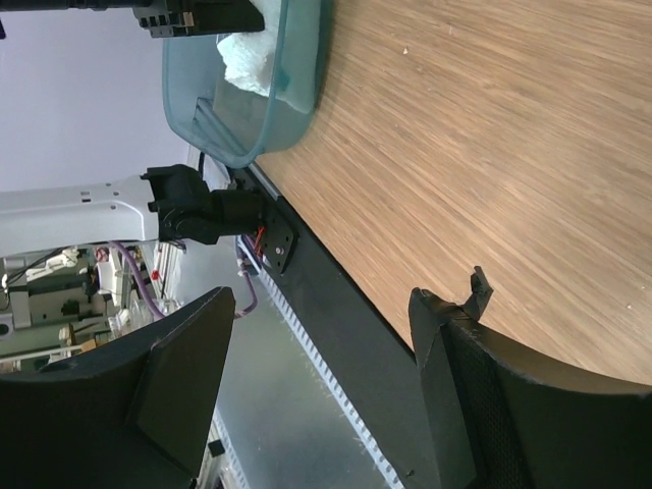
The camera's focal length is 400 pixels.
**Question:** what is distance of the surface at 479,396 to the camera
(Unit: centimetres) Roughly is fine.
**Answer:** 8 centimetres

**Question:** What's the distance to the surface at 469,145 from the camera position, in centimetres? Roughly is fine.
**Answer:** 30 centimetres

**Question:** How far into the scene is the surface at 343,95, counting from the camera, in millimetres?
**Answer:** 406 millimetres

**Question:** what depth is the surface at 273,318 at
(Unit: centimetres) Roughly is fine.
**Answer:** 55 centimetres

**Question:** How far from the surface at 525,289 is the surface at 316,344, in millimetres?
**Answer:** 266 millimetres

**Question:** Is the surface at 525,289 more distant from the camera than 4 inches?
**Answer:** Yes

